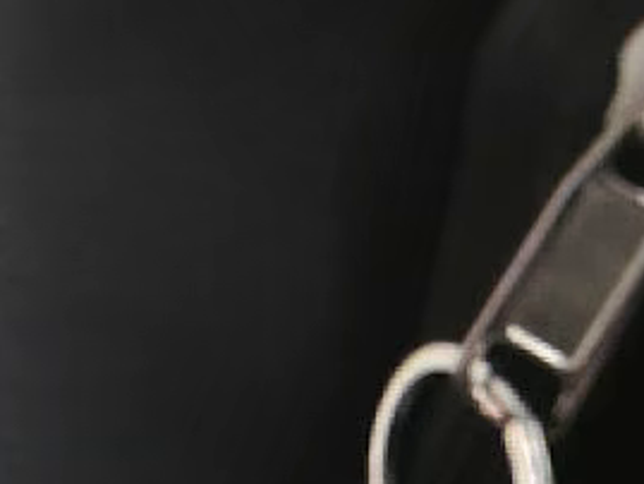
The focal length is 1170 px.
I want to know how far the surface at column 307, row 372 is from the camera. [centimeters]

11.4

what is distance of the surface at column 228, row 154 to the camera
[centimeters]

11.6

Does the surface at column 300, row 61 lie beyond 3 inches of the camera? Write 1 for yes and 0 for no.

1

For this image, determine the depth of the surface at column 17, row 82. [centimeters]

12.5

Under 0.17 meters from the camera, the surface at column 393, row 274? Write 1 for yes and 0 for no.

1

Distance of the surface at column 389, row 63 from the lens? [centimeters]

10.5

